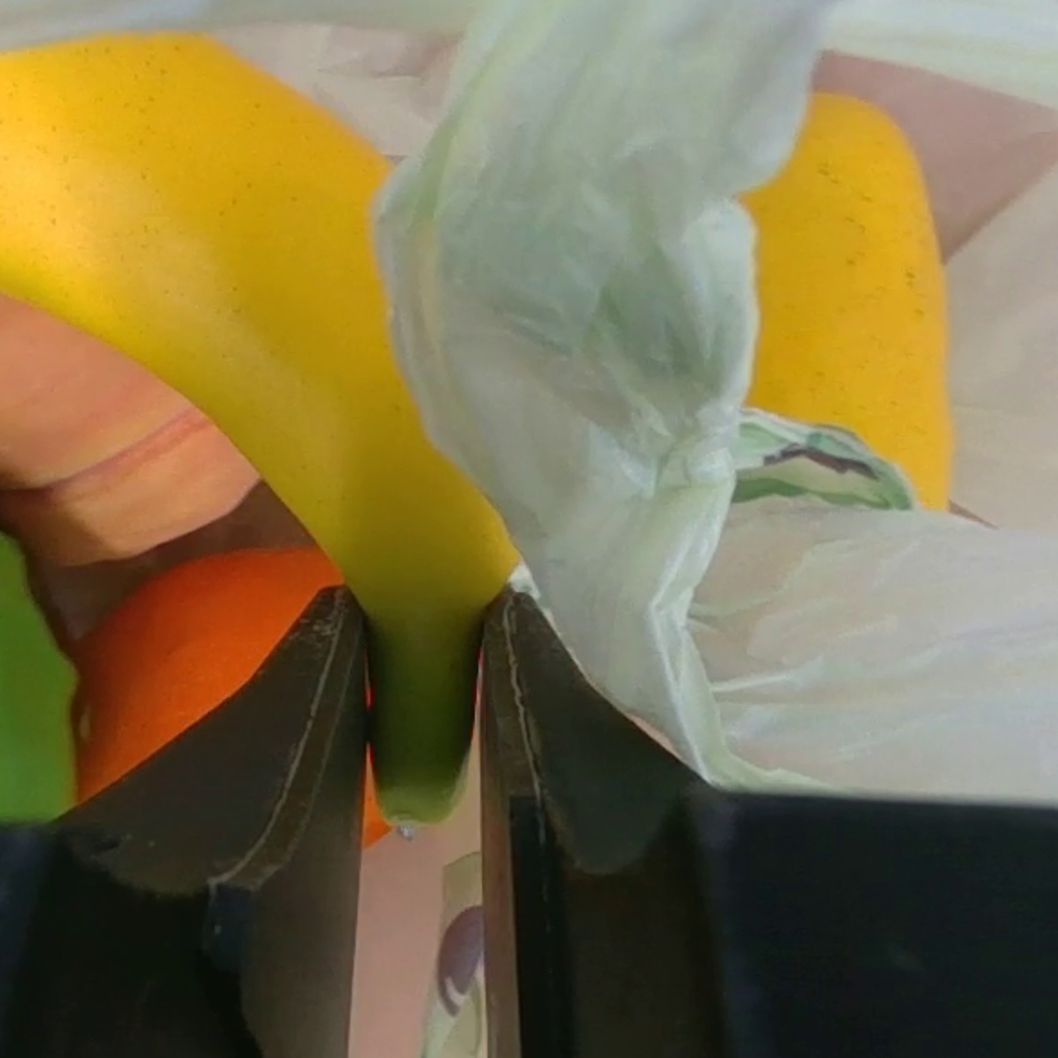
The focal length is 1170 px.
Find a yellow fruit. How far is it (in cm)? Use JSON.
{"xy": [853, 269], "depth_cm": 21.4}
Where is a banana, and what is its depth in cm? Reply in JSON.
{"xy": [98, 174], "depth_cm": 11.5}
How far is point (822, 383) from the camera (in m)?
0.211
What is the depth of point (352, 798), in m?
0.111
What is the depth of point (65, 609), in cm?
19.0
